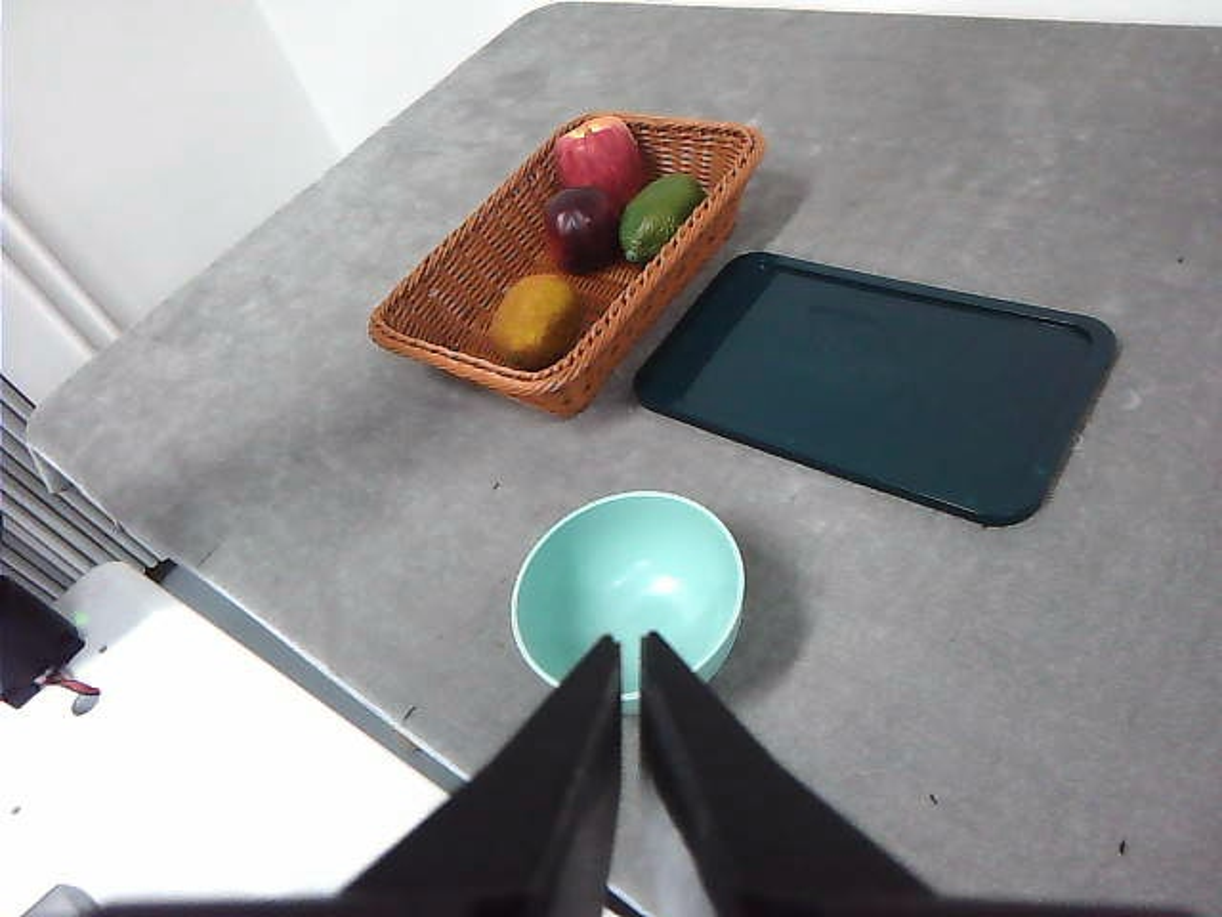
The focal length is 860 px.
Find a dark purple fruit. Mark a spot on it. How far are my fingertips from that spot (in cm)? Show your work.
Where the fingertips would meet: pixel (633, 662), depth ≈ 12.3 cm
Dark purple fruit: pixel (577, 228), depth ≈ 63.6 cm
Ahead = object depth - fingertip depth = 63.6 - 12.3 = 51.3 cm
Right of the fingertips ≈ -3.7 cm
Down from the fingertips ≈ -19.8 cm
Straight-line distance = √(ahead² + right² + down²) = √(51.3² + (-3.7)² + (-19.8)²) = 55.1 cm
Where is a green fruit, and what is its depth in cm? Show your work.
Location: (663, 214)
Edges: (622, 251), (690, 176)
Apparent size = √((690 - 622)² + (251 - 176)²) = 101 px
Physical size ≈ 7.5 cm
Distance = focal length · physical size / apparent size = 860 · 7.5 / 101 = 63.9 cm
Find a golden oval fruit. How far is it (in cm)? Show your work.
Location: (537, 318)
Edges: (500, 356), (572, 285)
Apparent size = √((572 - 500)² + (356 - 285)²) = 101 px
Physical size ≈ 6.8 cm
Distance = focal length · physical size / apparent size = 860 · 6.8 / 101 = 57.9 cm
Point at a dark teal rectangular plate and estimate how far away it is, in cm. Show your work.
Location: (879, 379)
Edges: (690, 305), (1078, 435)
Apparent size = √((1078 - 690)² + (435 - 305)²) = 409 px
Physical size ≈ 27.0 cm
Distance = focal length · physical size / apparent size = 860 · 27.0 / 409 = 56.8 cm
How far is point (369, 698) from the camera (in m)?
0.490
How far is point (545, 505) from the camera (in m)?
0.549
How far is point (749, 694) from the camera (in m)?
0.435
